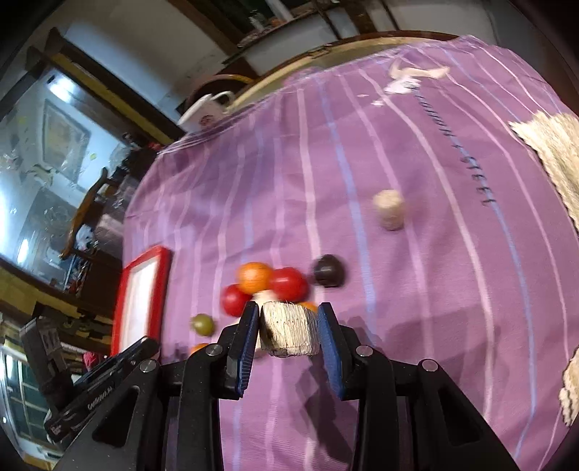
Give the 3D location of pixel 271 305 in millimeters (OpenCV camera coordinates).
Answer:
(-8, 30, 116)

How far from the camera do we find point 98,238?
25.06 inches

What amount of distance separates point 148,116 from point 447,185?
1.966 metres

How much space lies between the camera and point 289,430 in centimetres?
13.9

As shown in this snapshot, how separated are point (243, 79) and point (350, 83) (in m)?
1.371

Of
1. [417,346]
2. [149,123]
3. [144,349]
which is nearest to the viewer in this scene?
[417,346]

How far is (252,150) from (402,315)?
326 mm

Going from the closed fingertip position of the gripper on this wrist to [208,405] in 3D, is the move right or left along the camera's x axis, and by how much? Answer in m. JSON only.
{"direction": "left", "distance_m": 0.024}

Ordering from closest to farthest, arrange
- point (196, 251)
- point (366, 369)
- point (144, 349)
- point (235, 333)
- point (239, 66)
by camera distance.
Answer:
point (366, 369), point (235, 333), point (144, 349), point (196, 251), point (239, 66)

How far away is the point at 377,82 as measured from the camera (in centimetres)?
26.1

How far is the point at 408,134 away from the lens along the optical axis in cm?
18.4

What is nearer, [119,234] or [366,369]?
[366,369]

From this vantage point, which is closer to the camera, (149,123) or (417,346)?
(417,346)

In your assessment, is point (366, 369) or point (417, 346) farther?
point (417, 346)

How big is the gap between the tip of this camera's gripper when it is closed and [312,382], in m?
0.073

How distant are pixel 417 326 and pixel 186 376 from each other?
143 millimetres

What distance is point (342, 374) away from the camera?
6.8 centimetres

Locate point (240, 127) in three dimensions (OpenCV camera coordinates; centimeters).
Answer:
(-9.8, -26.0, 41.9)

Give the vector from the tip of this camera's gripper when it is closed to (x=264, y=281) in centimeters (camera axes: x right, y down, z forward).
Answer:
(-1.9, -0.9, 5.8)

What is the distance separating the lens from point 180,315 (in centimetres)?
27.5

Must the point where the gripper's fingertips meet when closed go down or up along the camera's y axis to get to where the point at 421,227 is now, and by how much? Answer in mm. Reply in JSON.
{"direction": "up", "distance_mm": 54}

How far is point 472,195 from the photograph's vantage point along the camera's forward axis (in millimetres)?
132

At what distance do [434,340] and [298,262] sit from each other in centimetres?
13.6

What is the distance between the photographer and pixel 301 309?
11.7 centimetres

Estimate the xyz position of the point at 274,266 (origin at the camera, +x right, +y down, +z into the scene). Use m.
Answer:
(-0.012, 0.017, 0.218)

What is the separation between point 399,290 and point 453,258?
0.162 ft

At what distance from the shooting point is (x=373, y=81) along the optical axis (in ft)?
0.873
